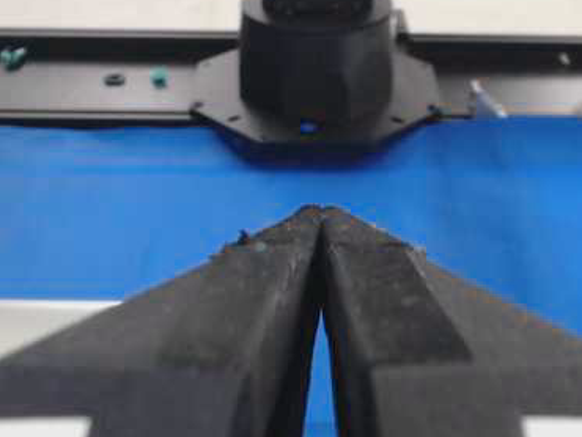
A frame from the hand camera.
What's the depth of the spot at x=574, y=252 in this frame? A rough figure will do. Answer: 66 cm.
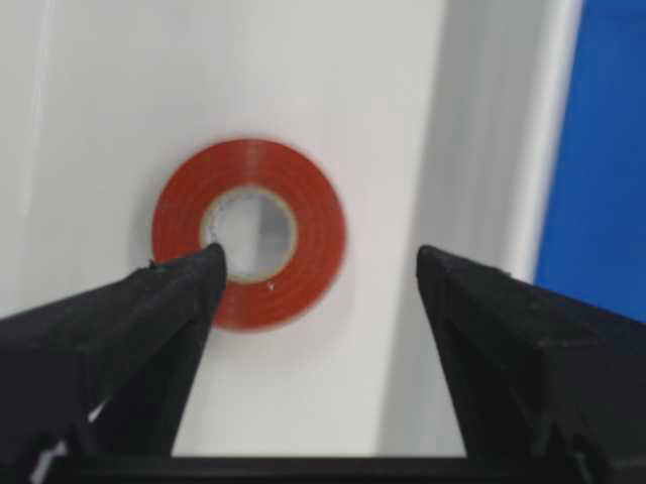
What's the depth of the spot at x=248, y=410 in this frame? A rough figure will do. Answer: 26 cm.
